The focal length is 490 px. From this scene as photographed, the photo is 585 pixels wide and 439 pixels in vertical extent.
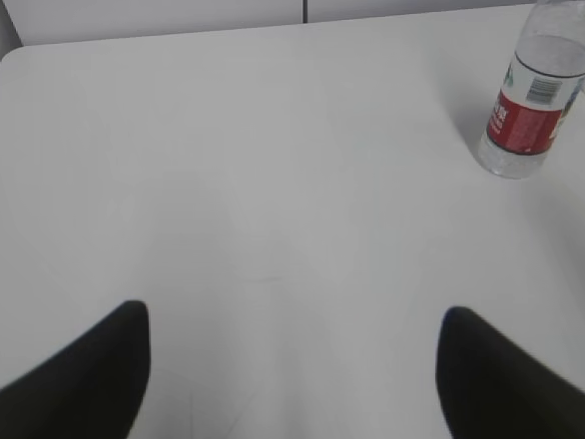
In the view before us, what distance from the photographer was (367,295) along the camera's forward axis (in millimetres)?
412

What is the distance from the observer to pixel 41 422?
7.2 centimetres

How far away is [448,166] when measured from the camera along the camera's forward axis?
0.511 meters

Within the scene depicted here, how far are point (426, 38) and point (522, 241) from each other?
0.363 m

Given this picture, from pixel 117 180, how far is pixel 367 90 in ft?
1.036

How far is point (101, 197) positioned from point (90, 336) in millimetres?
428

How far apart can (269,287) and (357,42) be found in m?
0.418

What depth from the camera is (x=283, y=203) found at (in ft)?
1.587

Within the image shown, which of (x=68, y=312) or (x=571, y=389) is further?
(x=68, y=312)

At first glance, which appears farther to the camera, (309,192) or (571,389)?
(309,192)

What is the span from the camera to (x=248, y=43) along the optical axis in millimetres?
689

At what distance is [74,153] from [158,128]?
94mm

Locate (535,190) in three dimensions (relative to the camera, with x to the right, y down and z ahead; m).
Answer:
(0.239, -0.029, 0.485)

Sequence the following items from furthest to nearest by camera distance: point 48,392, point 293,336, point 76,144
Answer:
1. point 76,144
2. point 293,336
3. point 48,392

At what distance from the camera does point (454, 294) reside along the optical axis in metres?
0.410

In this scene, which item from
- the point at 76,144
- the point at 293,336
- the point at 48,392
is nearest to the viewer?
the point at 48,392

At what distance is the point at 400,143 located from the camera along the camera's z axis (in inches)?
21.13

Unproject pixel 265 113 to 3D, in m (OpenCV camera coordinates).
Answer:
(-0.033, -0.127, 0.581)

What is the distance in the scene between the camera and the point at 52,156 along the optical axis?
53.8cm

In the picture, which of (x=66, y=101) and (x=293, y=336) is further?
(x=66, y=101)

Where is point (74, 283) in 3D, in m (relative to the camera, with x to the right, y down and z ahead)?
(-0.188, 0.055, 0.427)

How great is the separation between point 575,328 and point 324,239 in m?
0.211

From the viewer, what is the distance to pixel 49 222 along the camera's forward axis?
0.473 metres
